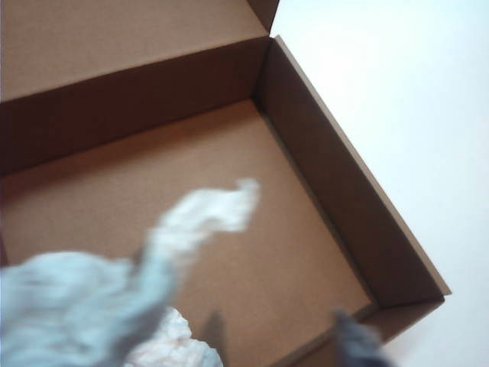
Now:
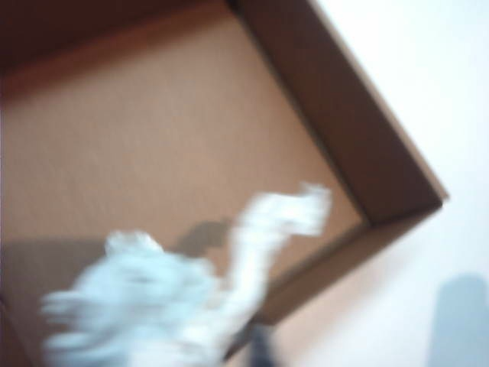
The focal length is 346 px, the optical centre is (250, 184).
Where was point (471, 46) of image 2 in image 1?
[468, 144]
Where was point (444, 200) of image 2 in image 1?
[445, 296]
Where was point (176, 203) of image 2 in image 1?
[203, 279]
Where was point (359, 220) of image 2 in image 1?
[369, 302]
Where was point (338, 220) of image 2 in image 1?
[348, 301]
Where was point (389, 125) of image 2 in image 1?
[394, 224]
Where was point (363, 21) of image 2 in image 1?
[370, 121]
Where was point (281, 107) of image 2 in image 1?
[298, 194]
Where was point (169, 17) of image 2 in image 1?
[206, 114]
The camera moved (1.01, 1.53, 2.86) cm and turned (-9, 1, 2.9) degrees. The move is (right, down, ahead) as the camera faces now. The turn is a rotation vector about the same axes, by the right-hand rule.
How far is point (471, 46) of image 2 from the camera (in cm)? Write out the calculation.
Same point in image 1: (468, 144)
Lens distortion: small
Without the rotation = (468, 144) rotated by (9, -1, -2.9) degrees = (463, 77)
Shift in y = 77 − 46 = 31 px
Pixels from centre = 77 − 184 = -107 px
Depth = (focal length × move down − pixels from centre × move ahead) / shift = (346 × 1.53 − (-107) × 2.86) / 31 = (529.38 − (-306.02)) / 31 = 835.4 / 31 = 26.9 cm
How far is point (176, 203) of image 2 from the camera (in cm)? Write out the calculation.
Same point in image 1: (203, 279)
Lens distortion: small
Without the rotation = (203, 279) rotated by (9, -1, -2.9) degrees = (202, 225)
Shift in x = 202 − 176 = 26 px
Pixels from centre = 202 − 250 = -48 px
Depth = (focal length × move right − pixels from centre × move ahead) / shift = (346 × 1.01 − (-48) × 2.86) / 26 = (349.46 − (-137.28)) / 26 = 486.74 / 26 = 18.7 cm
